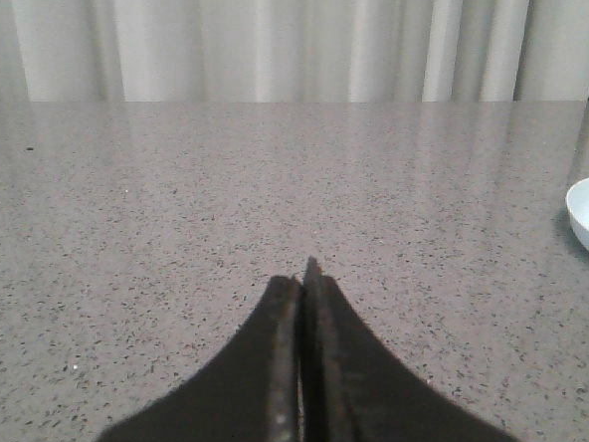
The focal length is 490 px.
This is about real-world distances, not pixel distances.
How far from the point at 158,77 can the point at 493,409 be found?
23.65 inches

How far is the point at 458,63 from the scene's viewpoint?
690 millimetres

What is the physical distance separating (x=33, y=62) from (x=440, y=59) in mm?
550

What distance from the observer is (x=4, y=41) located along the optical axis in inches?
25.65

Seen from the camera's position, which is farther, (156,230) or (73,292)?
(156,230)

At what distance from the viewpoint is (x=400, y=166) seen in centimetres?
45.0

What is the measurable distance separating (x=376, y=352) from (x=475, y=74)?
713mm

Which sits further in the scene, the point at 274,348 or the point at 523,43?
the point at 523,43

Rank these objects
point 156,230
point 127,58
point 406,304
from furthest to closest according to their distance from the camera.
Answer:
point 127,58 → point 156,230 → point 406,304

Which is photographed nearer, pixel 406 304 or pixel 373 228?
pixel 406 304

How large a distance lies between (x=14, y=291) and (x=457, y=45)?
0.621 m

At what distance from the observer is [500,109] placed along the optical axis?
25.93 inches

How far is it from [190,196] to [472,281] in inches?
8.60

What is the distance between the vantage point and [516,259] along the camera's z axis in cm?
30.0

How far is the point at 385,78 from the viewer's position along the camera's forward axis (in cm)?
69.3

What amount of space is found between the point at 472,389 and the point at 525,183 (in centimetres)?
26.0

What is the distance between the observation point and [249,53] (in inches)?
26.08

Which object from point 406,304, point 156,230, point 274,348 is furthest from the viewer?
point 156,230

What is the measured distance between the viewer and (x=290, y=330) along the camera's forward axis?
92 millimetres

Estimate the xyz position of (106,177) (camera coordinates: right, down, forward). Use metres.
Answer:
(-0.160, -0.037, 0.422)

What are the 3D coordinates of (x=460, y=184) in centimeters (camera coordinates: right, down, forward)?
(14.0, -3.1, 40.9)

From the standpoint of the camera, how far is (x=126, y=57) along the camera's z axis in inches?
26.01

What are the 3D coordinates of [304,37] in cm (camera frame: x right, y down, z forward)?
(1.4, -25.3, 66.5)
